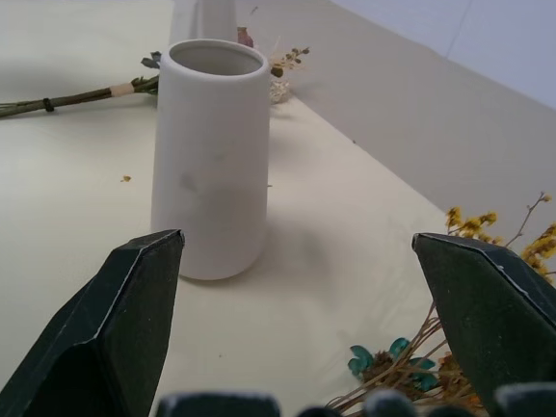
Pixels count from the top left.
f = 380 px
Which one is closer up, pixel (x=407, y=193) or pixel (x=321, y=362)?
Pixel (x=321, y=362).
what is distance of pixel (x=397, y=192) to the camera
0.38 metres.
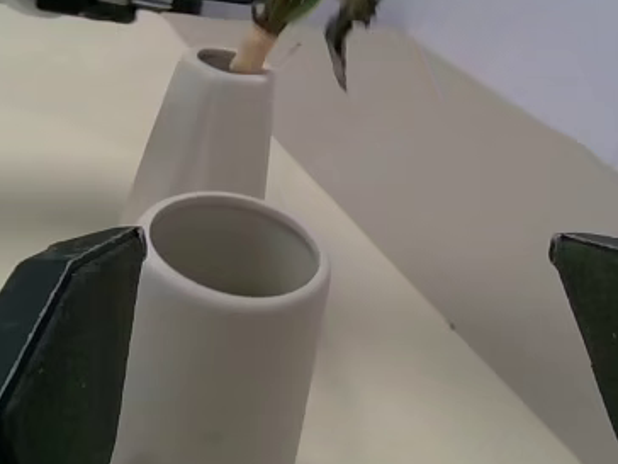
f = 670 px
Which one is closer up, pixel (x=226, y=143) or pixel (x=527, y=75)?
Pixel (x=226, y=143).
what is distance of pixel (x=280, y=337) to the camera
0.19 metres.
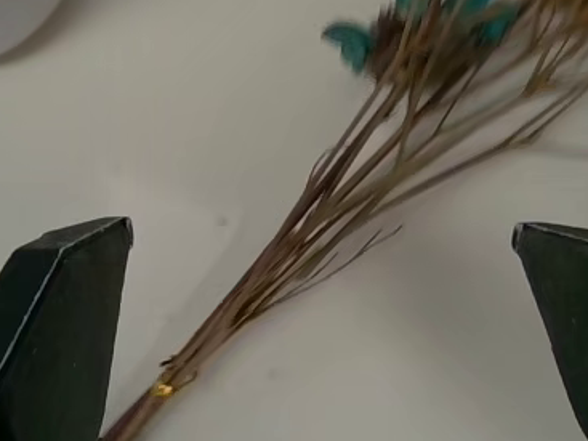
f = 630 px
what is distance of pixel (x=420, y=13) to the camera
0.17 metres.
